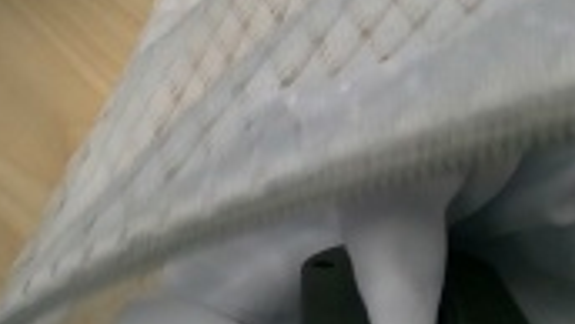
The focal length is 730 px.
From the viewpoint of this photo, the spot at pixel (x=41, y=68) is 9 inches away.
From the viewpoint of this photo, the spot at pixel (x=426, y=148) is 3 inches away.
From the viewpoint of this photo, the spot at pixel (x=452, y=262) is 4 inches away.
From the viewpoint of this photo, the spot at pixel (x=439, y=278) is 4 inches away.
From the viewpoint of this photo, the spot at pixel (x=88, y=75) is 9 inches away.
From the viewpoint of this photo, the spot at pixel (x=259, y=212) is 3 inches away.
